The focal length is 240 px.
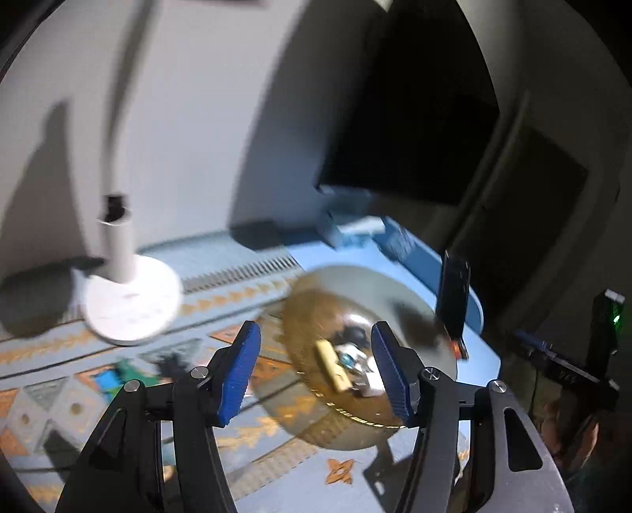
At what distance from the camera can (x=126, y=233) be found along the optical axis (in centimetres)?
24.0

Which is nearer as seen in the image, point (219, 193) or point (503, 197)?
point (219, 193)

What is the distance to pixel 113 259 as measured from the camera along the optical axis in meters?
0.24

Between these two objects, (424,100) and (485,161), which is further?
(485,161)

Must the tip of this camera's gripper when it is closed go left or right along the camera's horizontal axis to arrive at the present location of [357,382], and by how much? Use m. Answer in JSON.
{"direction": "right", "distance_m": 0.059}

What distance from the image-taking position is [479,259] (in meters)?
1.70

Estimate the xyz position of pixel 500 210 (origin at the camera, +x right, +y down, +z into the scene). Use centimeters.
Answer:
(148.7, -42.7, 147.5)

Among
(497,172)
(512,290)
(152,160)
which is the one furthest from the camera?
(512,290)

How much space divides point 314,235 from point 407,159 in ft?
0.95

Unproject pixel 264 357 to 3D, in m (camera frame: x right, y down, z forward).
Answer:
(-0.064, 0.123, 0.298)

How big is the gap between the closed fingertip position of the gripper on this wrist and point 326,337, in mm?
237

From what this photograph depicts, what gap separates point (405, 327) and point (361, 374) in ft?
0.49

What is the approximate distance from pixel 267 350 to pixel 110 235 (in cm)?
25.7

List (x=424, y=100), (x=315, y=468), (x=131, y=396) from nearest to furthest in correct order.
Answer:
(x=131, y=396) < (x=315, y=468) < (x=424, y=100)

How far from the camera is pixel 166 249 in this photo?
367mm

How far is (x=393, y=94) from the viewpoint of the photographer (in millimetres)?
325

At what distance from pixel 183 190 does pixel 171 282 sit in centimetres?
14.7

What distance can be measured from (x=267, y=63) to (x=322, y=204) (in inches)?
14.03

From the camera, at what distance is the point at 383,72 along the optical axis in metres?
0.28

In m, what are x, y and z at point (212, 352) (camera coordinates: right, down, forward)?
(-0.128, 0.112, 0.275)

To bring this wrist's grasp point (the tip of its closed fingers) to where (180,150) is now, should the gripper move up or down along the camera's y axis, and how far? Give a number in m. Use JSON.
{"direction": "up", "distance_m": 0.200}

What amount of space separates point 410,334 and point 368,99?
40.2 centimetres

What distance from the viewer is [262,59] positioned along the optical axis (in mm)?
261

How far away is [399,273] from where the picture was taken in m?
0.60

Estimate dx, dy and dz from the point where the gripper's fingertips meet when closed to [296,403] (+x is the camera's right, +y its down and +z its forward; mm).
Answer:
(-21, 135, 129)

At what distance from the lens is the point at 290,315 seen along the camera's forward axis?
0.30m

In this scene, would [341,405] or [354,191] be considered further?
[354,191]
